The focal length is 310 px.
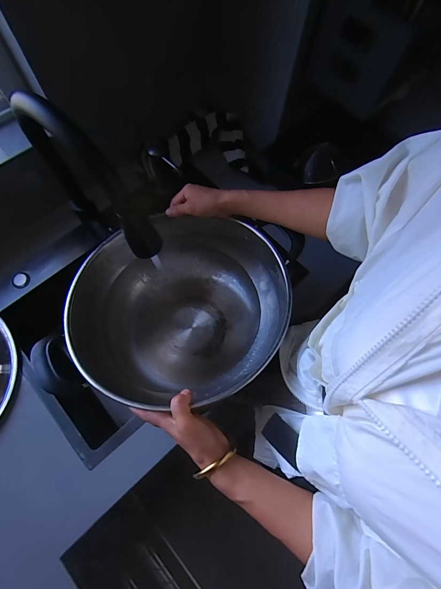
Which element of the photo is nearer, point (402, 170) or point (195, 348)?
point (402, 170)

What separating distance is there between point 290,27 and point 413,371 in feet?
2.677

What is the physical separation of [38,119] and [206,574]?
139.6cm

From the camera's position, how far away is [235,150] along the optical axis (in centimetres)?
76.3

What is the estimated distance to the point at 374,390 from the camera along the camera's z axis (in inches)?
8.57

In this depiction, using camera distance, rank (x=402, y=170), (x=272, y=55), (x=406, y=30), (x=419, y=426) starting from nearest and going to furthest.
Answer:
(x=419, y=426) → (x=402, y=170) → (x=406, y=30) → (x=272, y=55)

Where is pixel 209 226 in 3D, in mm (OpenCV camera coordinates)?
(-22, -132, 592)

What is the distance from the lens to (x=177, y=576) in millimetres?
947

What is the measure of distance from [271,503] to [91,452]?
380 millimetres

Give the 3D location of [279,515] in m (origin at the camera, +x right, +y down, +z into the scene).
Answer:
(0.061, 0.229, 0.320)

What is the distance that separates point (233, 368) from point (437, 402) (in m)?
0.351

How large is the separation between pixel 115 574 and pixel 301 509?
0.907 m

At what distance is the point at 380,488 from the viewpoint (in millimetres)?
204

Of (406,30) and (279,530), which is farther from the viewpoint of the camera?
(406,30)

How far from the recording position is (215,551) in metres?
1.133

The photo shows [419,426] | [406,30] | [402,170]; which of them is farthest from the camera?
[406,30]

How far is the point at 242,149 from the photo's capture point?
2.506 ft

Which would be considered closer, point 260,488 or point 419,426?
point 419,426

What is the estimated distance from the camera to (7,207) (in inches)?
24.67

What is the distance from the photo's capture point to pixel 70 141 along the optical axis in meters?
0.363

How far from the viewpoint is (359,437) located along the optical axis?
0.227 metres

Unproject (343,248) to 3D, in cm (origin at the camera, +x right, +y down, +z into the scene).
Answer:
(15.9, -5.9, 40.0)

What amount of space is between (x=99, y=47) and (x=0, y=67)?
0.695 feet
